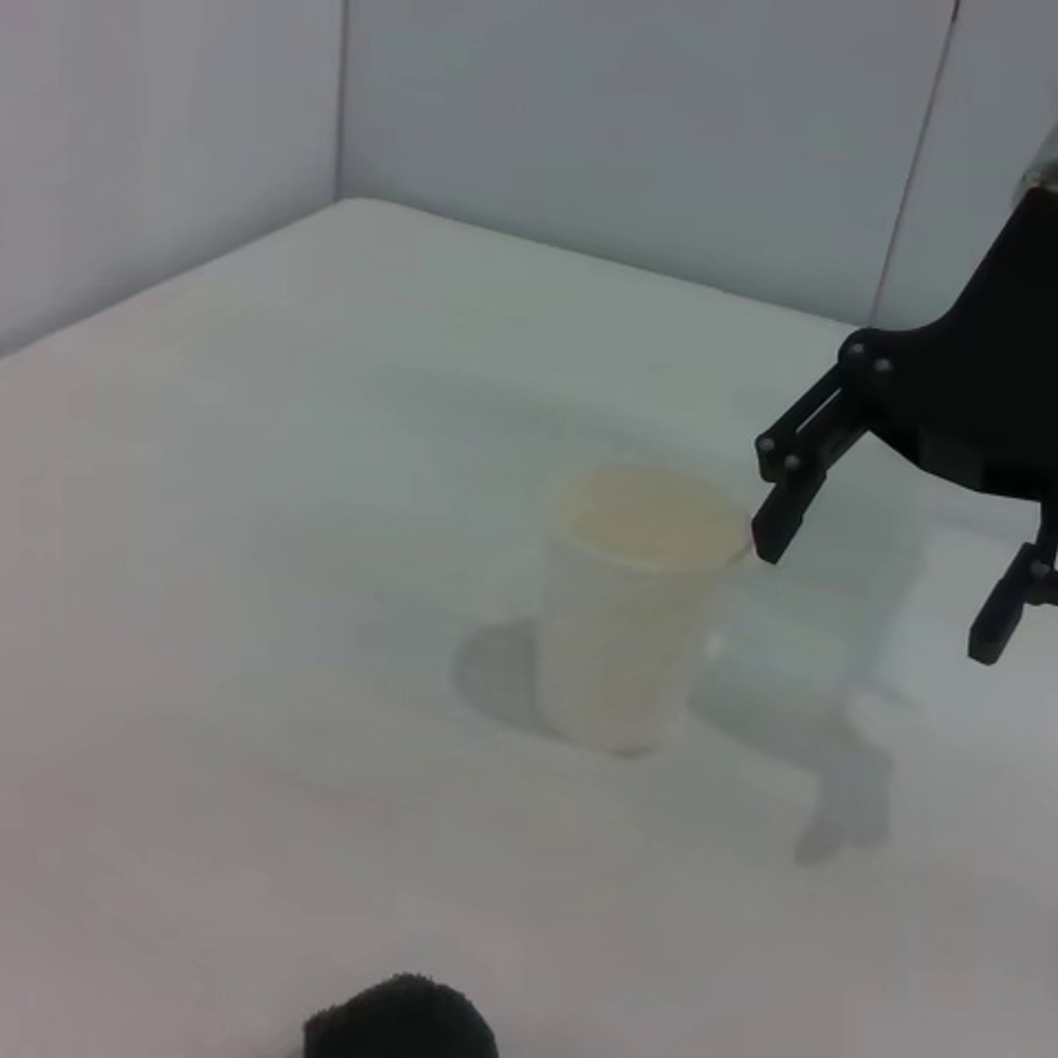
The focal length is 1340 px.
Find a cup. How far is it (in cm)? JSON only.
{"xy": [649, 541], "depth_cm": 47.6}
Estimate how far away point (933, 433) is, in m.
0.409
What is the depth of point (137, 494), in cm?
55.3
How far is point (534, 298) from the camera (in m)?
0.844
